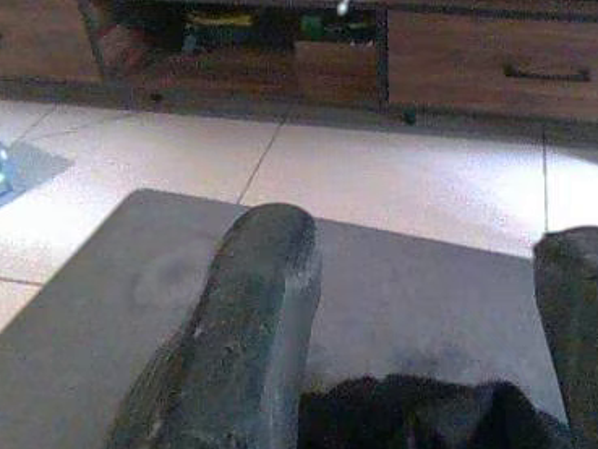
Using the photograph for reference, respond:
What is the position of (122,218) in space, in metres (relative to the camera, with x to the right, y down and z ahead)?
(-0.163, -0.006, 0.630)

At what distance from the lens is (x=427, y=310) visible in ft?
1.653

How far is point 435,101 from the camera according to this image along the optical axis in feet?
3.473

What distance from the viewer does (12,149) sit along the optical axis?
1312mm

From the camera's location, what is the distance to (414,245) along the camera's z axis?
56.0 cm

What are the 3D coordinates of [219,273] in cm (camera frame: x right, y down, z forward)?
(-0.9, 0.6, 8.2)

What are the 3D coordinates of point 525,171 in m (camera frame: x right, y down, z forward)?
(0.403, -0.093, 1.121)

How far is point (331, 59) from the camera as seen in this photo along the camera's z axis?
3.741ft

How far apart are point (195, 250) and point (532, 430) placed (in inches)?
13.64

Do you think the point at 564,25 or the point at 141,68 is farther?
the point at 141,68

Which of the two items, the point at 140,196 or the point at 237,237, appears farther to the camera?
the point at 140,196

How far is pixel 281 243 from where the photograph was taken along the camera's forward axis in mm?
88

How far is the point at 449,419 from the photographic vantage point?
0.314m

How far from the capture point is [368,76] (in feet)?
3.695

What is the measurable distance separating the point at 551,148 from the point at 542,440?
0.959m

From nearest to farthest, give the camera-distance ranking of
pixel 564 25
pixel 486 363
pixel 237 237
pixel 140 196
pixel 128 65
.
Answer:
pixel 237 237
pixel 486 363
pixel 140 196
pixel 564 25
pixel 128 65

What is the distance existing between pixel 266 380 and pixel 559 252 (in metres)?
0.050

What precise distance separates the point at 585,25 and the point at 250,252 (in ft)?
3.211

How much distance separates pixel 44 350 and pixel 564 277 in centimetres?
49.7

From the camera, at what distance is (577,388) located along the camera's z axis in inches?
3.42

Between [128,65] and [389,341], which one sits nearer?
[389,341]

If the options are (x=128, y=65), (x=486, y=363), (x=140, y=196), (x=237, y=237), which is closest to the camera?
(x=237, y=237)
